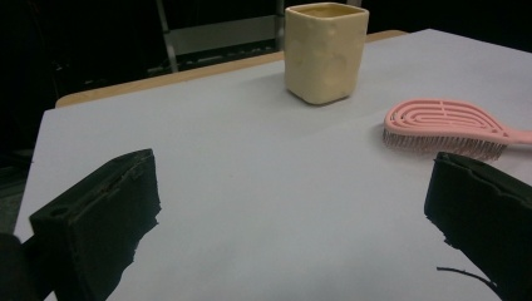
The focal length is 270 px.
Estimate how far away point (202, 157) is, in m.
0.288
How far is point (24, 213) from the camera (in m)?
0.232
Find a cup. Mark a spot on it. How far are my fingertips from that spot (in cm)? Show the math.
Where the fingertips would meet: pixel (289, 168), depth ≈ 11.4 cm
Cup: pixel (325, 26), depth ≈ 30.1 cm
Forward = object depth - fingertip depth = 30.1 - 11.4 = 18.7 cm
Right of the fingertips ≈ 5.6 cm
Down from the fingertips ≈ -14.5 cm
Total distance = √(forward² + right² + down²) = √(18.7² + 5.6² + (-14.5)²) = 24.3 cm
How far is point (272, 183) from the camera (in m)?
0.255
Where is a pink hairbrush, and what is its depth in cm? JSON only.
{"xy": [430, 126], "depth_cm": 26.9}
